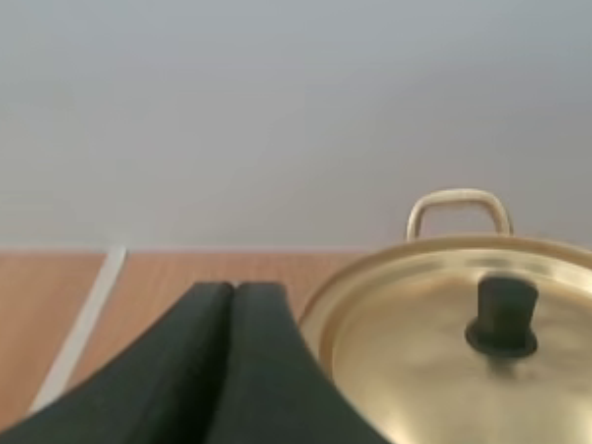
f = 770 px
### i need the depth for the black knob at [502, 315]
That's 28.8 centimeters.

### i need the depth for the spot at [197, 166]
That's 50.2 centimeters.

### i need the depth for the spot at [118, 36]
That's 46.0 centimeters.

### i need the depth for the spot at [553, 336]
That's 30.4 centimeters.

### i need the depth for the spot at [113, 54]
That's 46.5 centimeters.

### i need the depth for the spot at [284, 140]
That's 49.0 centimeters.

